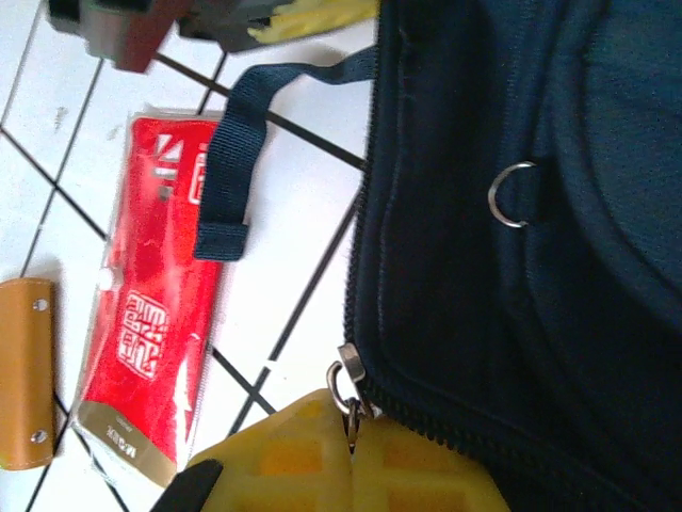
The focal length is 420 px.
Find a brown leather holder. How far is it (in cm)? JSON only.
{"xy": [23, 373], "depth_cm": 23.4}
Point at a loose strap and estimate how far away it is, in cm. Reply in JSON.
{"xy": [229, 160], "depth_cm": 17.2}
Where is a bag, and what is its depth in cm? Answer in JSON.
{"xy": [533, 236], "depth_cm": 11.5}
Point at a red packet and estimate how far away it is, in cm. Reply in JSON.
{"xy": [161, 332], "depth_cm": 18.9}
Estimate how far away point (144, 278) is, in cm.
20.0
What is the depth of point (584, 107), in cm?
10.9
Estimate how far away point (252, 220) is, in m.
0.177
